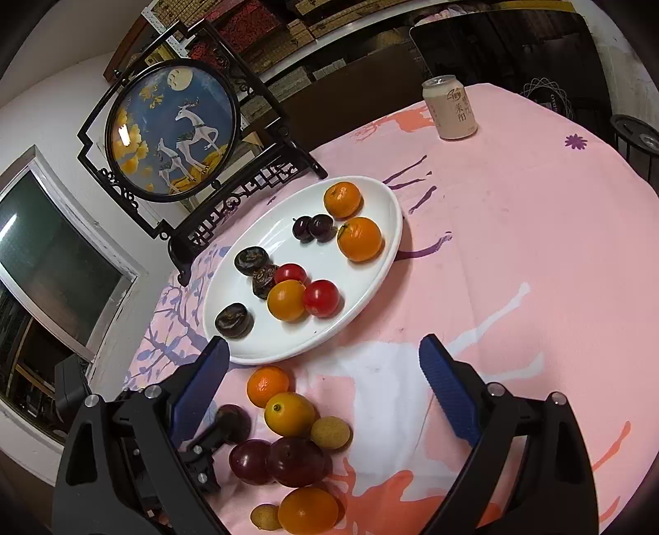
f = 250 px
Query: How wide does the tomato at (321,298) measure? (Unit: inches) Use a full sentence.
Result: The span of the tomato at (321,298) from edge to edge is 1.2 inches.
Query: Work out how far the white plate at (273,340) is from the pale can at (445,95). (Unit: inches) Use a full sentence.
Result: As the crow flies, the white plate at (273,340) to the pale can at (445,95) is 14.3 inches.
Query: Please tell me whether the tomato at (321,298) or the pale can at (445,95) is farther from the camera. Use a full sentence.
Result: Comparing how far the tomato at (321,298) and the pale can at (445,95) are from the camera, the farther is the pale can.
